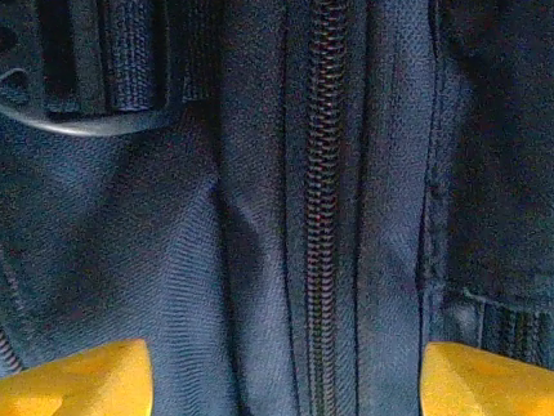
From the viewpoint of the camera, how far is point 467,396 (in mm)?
75

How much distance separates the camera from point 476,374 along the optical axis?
0.078 meters

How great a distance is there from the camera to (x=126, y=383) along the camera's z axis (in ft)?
0.266

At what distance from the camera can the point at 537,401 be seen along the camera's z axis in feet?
0.241

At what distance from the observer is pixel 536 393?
0.241ft

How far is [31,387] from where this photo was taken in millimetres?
74

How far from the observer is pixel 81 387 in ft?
0.242

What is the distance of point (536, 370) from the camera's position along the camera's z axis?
7.9cm
